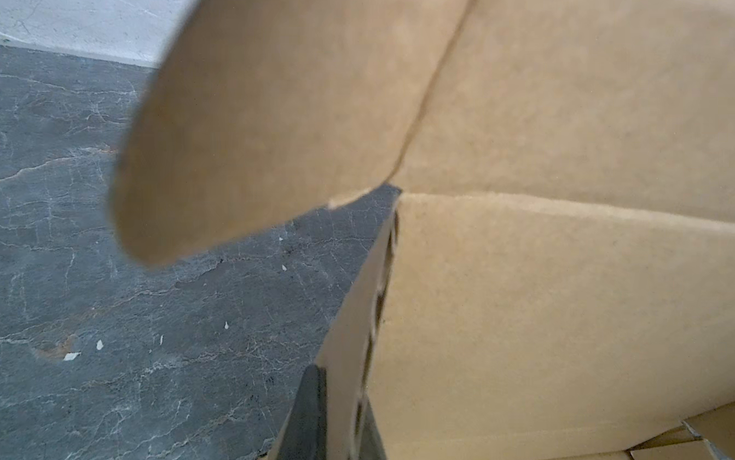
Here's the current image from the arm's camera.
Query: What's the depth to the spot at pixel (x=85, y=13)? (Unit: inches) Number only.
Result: 12.5
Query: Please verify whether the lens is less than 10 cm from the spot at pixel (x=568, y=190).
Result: yes
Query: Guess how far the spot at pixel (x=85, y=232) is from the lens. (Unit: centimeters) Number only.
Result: 24.2
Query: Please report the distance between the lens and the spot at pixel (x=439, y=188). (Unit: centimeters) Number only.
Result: 6.2
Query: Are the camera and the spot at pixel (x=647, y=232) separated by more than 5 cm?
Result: yes
